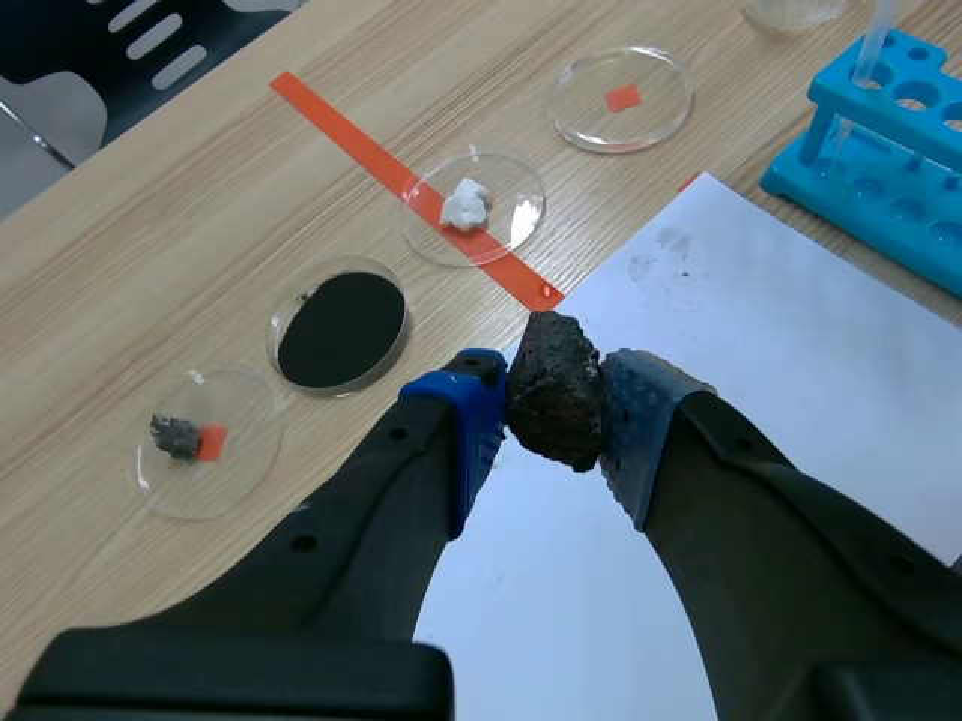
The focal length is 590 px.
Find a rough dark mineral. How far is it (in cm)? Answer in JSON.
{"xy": [552, 376], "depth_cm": 13.1}
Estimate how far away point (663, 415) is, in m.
0.113
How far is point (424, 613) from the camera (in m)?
0.276
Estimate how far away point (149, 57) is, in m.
0.962
